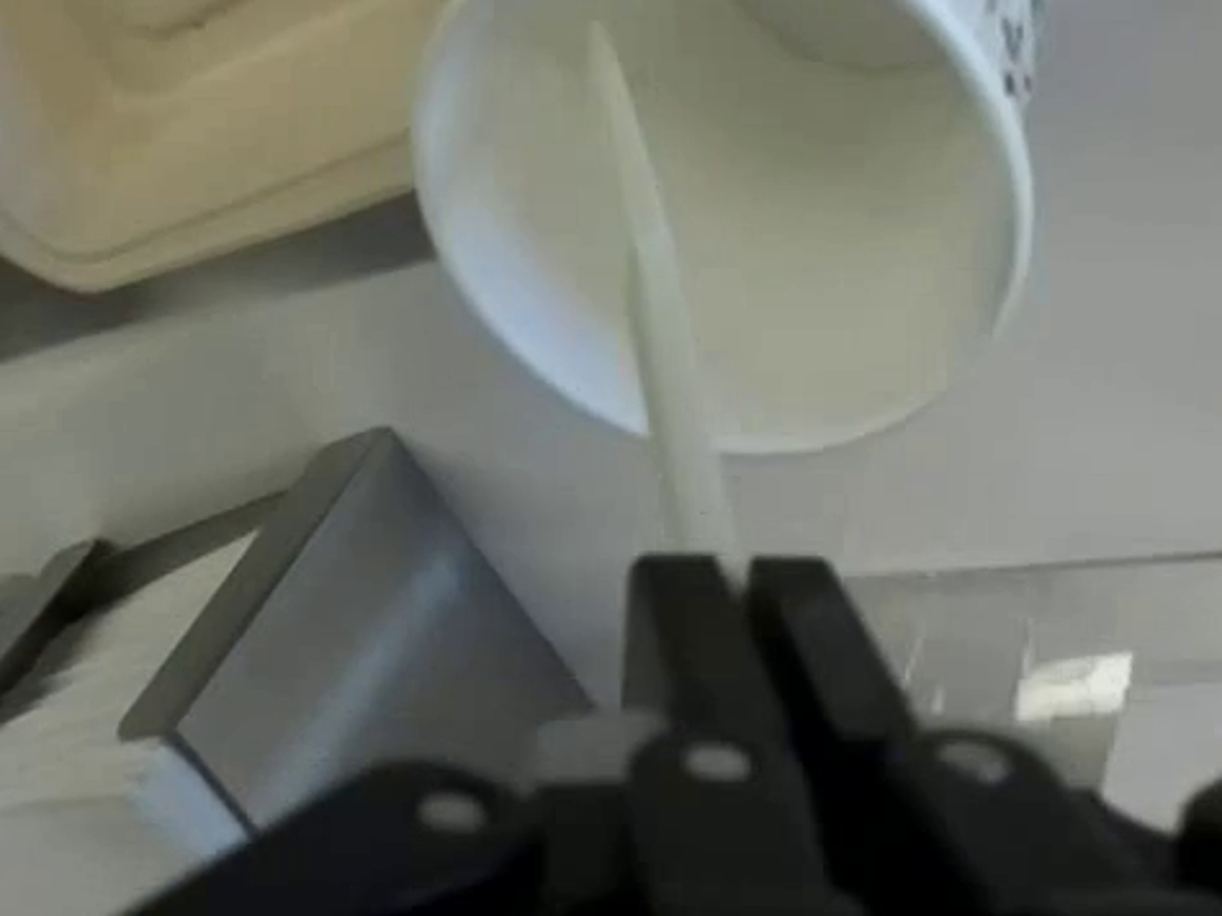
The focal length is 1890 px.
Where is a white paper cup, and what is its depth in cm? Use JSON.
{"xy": [868, 124], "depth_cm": 29.6}
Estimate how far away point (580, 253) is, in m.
0.299
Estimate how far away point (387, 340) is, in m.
0.462
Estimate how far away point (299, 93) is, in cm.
40.5
